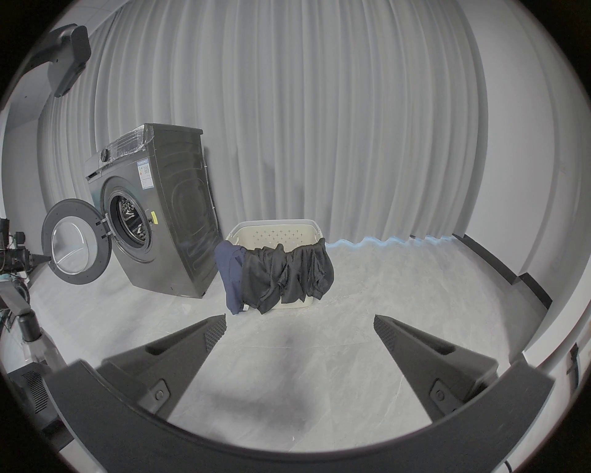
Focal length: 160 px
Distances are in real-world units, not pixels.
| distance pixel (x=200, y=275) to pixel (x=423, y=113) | 173.8cm. |
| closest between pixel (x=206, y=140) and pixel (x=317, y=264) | Pixel (x=317, y=264). |
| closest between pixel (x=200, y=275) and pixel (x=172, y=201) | Pixel (x=172, y=201). |
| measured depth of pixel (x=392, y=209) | 105.6cm. |
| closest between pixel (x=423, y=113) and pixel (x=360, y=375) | Pixel (x=360, y=375). |
